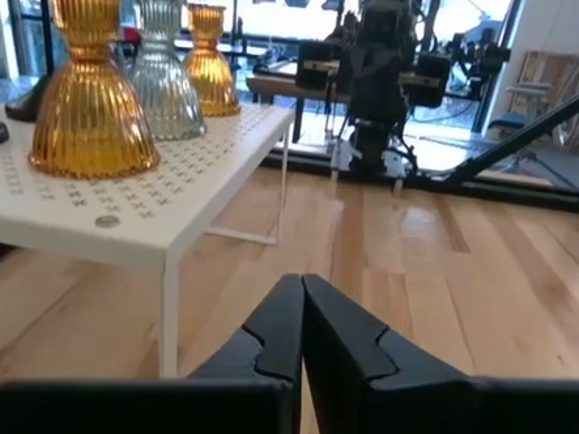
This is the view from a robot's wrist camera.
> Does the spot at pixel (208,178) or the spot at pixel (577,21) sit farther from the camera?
the spot at pixel (577,21)
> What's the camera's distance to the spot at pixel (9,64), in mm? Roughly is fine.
4397 mm
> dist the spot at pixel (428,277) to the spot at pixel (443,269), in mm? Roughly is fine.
32 mm
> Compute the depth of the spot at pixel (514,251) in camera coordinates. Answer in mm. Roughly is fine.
564 mm
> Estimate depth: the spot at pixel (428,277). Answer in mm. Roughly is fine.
478 mm
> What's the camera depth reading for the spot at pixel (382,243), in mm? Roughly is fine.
545 mm
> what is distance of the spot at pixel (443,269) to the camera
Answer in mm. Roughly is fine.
498 mm
